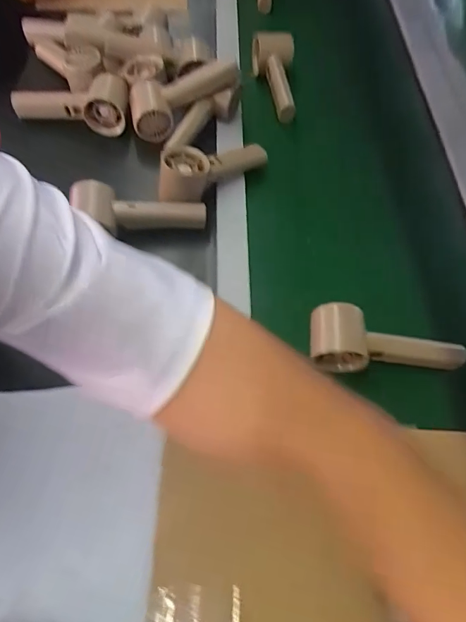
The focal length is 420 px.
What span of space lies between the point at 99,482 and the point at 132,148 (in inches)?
18.04

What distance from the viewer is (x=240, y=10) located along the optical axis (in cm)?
89.3

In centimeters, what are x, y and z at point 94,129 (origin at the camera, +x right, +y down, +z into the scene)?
(-20.0, -26.1, 59.9)

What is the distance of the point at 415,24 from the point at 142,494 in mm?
1101

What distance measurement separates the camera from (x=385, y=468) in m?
0.209

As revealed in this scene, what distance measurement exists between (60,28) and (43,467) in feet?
2.106

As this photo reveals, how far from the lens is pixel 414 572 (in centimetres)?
20.2

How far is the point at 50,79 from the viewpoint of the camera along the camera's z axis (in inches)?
26.15

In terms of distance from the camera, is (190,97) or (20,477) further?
(190,97)

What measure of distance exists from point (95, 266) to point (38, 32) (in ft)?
2.196

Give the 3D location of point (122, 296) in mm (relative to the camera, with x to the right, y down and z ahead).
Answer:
(-50, -7, 189)

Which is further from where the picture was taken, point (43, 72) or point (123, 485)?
point (43, 72)

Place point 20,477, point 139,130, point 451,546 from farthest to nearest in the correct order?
1. point 139,130
2. point 20,477
3. point 451,546

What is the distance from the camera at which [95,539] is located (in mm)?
356

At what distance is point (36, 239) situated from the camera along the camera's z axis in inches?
7.23

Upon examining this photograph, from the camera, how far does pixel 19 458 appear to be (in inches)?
14.73

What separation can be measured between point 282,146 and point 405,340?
1.337 ft

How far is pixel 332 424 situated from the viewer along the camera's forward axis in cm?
21.7

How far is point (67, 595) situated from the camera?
334 millimetres

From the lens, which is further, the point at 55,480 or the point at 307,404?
the point at 55,480

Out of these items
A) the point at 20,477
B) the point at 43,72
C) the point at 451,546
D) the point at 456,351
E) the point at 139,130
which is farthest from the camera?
the point at 43,72

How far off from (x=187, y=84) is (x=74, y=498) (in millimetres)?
522

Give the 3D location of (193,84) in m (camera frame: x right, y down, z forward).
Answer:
(-0.054, -0.308, 0.570)
